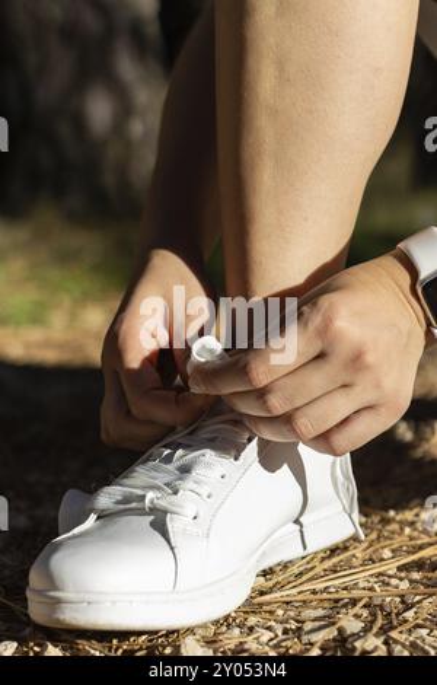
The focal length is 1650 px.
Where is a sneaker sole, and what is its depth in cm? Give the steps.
Position in the image: (193, 598)
Opposite edges: (35, 621), (353, 534)
Span in the image = √((353 − 35)² + (621 − 534)²) = 330 px
Actual span ≈ 20.5 cm
Depth = focal length × actual span / span in the image = 1650 × 20.5 / 330 = 102.5 cm
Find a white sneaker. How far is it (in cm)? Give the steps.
Position in the image: (191, 529)
Opposite edges: (31, 599), (348, 462)
Span in the image = √((348 − 31)² + (599 − 462)²) = 345 px
Actual span ≈ 22.6 cm
Depth = focal length × actual span / span in the image = 1650 × 22.6 / 345 = 108.1 cm
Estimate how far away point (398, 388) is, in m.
1.063
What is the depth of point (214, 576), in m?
1.051
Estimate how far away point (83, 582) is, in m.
1.009
